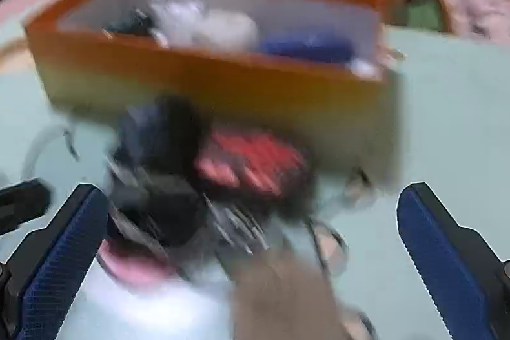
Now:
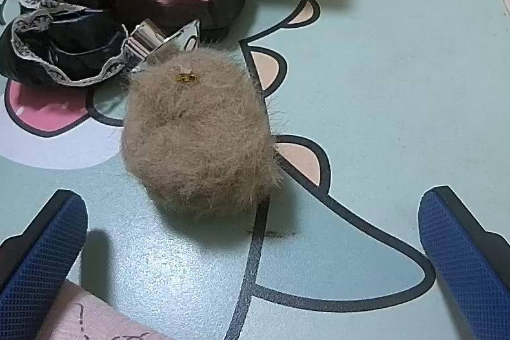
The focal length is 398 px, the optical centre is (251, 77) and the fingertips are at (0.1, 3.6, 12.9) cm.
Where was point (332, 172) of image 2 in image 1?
[379, 339]
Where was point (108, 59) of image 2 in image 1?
[195, 231]
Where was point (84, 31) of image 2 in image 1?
[177, 209]
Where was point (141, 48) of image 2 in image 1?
[228, 231]
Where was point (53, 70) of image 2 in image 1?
[150, 241]
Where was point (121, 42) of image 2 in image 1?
[206, 217]
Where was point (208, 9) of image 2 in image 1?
[282, 196]
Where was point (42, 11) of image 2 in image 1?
[142, 191]
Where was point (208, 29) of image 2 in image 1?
[277, 203]
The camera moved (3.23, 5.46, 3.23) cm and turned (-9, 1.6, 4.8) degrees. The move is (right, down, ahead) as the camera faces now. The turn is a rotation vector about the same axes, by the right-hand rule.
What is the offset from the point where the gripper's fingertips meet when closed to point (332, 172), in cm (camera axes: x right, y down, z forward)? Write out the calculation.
Same point in image 1: (379, 339)
Lens distortion: too large to triangulate
Depth by eye: about 12.6 cm
Right of the camera: about 2.7 cm
Down from the camera: about 3.1 cm
Offset = (right, down, depth) - fingertips = (2.7, 3.1, 12.6) - (0.1, 3.6, 12.9) = (2.6, -0.5, -0.3) cm
Would closing now pinch that exact spot? maybe
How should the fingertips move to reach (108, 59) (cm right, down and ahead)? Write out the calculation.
Same point in image 1: (195, 231)
Lens distortion: too large to triangulate
Depth by eye: about 15.1 cm
Right of the camera: about -5.7 cm
Down from the camera: about -0.7 cm
Offset = (right, down, depth) - fingertips = (-5.7, -0.7, 15.1) - (0.1, 3.6, 12.9) = (-5.8, -4.3, 2.2) cm
Would closing now pinch that exact spot? no
